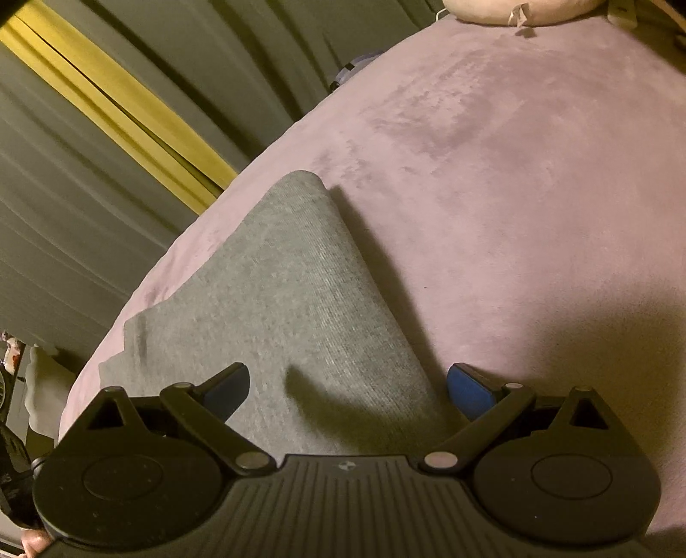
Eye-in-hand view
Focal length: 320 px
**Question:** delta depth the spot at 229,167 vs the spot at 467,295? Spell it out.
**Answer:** Nine hundred thirty-three millimetres.

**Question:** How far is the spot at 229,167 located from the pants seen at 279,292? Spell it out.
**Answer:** One thousand ninety-six millimetres.

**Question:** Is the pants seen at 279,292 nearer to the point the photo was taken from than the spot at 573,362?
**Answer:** No.

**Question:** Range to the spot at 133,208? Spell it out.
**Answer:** One thousand forty-two millimetres.

